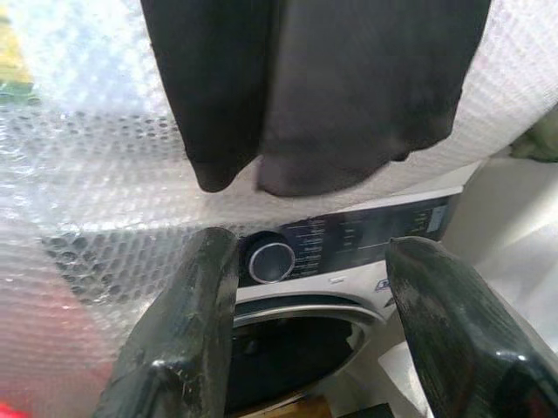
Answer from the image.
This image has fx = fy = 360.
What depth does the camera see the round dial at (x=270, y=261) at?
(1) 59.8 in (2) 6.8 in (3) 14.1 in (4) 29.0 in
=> (3)
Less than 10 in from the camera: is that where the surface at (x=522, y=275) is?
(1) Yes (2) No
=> (2)
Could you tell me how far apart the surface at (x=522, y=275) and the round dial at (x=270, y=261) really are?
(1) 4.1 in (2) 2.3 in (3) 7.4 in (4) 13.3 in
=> (4)
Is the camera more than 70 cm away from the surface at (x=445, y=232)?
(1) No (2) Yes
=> (1)
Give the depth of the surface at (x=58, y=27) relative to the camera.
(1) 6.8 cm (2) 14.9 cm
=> (2)
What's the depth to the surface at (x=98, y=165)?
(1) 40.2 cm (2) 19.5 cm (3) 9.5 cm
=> (2)
